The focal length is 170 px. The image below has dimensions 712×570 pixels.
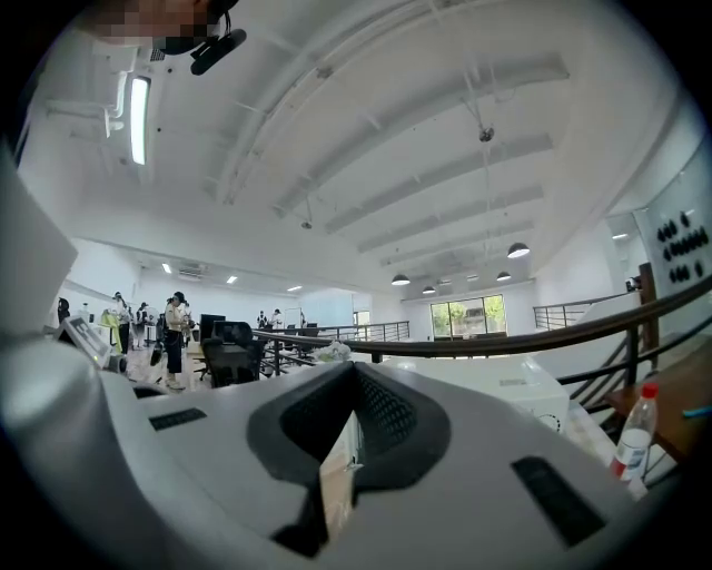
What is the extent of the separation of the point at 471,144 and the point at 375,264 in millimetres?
4482

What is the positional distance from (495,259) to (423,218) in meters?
3.54

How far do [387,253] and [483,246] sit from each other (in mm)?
3122

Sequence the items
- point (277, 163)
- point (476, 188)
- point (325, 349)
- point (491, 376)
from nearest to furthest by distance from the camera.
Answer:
point (491, 376), point (325, 349), point (277, 163), point (476, 188)

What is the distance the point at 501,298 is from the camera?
5003 mm

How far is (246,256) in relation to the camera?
10.328ft

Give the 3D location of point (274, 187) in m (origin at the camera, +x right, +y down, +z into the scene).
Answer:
(-1.606, -1.744, 2.733)

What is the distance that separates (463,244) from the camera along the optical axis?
175.27 inches

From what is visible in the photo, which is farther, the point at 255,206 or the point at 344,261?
the point at 344,261

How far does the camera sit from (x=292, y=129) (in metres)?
1.73

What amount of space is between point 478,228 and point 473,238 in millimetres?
395

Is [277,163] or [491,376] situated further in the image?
[277,163]

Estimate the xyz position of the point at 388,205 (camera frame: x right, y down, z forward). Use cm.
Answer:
(61.3, -157.4, 333.9)

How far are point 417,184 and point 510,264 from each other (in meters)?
4.74

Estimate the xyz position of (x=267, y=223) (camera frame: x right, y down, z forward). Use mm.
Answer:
(-2091, -1296, 3437)

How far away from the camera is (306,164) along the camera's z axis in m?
2.35

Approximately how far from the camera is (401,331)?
19.709 ft

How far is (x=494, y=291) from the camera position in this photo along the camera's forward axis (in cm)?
503.7

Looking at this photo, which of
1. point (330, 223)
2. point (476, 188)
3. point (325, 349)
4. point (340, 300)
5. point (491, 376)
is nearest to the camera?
point (491, 376)

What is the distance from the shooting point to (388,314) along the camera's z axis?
596.6 centimetres

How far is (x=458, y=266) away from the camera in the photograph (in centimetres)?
570.7

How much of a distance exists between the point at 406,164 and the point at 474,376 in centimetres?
315.6

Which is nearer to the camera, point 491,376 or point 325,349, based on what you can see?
point 491,376
